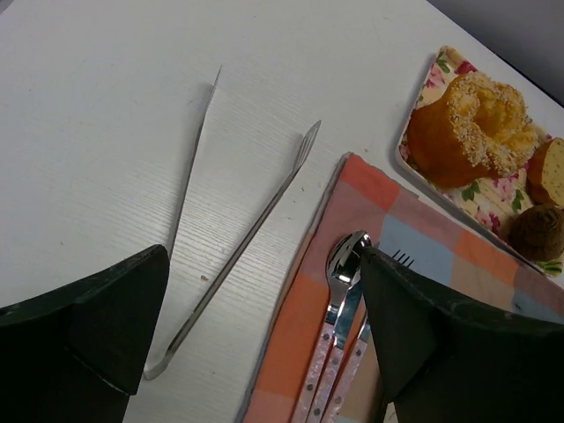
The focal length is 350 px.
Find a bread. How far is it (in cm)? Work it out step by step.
Position in the image: (471, 136)
Edges: (450, 84), (486, 176)
Apparent size = √((486 - 450)² + (176 - 84)²) = 99 px
Actual size ≈ 10.8 cm
Depth = focal length · actual size / apparent size = 350 · 10.8 / 99 = 38.2 cm
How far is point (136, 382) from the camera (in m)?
0.118
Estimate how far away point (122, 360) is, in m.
0.106
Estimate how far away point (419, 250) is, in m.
0.388
